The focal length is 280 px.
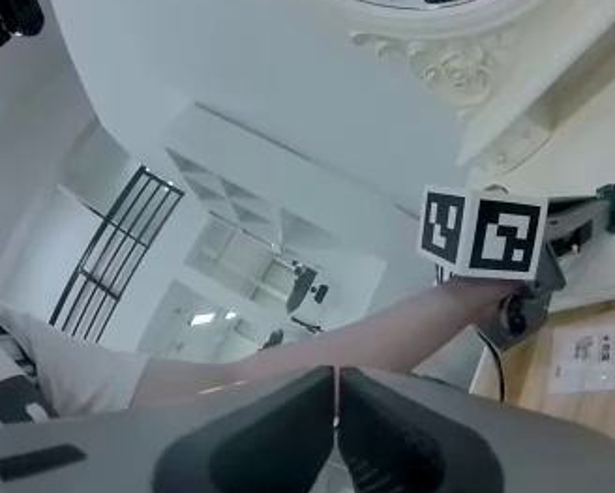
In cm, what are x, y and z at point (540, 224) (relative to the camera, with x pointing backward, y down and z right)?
(-16.7, -1.4, 17.1)

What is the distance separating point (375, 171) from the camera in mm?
1016

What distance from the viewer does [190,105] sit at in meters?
1.226

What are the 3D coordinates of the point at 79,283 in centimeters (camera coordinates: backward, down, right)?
(-328.6, 52.9, -302.6)

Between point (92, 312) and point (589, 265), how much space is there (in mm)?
4379

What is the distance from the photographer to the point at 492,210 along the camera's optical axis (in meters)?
0.174

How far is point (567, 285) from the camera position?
24.1 centimetres

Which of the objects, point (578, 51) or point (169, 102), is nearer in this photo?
point (578, 51)

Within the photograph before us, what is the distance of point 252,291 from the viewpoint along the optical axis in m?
3.746

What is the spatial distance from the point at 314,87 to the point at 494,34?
0.513 meters

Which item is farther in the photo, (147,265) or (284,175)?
(147,265)

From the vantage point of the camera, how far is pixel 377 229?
45.22 inches

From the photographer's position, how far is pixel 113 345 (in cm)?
300.0

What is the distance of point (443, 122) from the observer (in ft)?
2.023

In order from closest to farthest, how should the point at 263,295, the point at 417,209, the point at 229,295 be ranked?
1. the point at 417,209
2. the point at 229,295
3. the point at 263,295

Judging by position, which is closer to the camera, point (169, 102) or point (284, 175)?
point (284, 175)

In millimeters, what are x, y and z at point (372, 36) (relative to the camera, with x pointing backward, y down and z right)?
(-478, -427, 124)

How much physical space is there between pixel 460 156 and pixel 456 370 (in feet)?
3.169

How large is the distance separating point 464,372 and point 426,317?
3.726ft

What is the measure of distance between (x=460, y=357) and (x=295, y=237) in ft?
3.819

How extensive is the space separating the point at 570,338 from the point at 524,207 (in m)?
0.322

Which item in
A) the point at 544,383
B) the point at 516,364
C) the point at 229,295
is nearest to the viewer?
the point at 544,383

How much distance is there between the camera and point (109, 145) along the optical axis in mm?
3779
